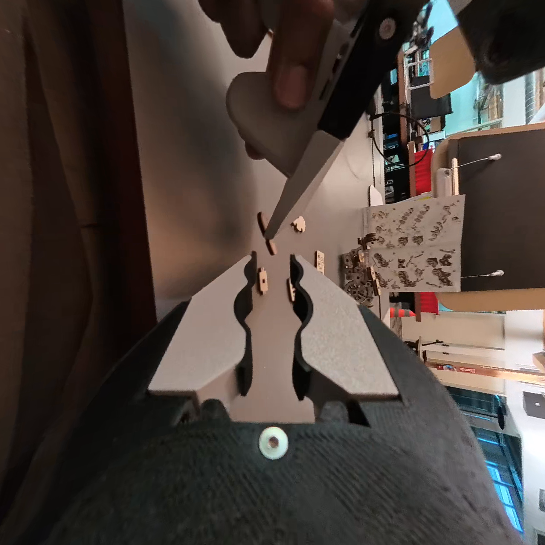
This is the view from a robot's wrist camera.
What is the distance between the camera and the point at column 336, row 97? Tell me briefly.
Estimated at 4.0 inches.
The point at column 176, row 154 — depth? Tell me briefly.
Roughly 5.1 inches.
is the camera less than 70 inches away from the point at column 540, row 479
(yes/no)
no
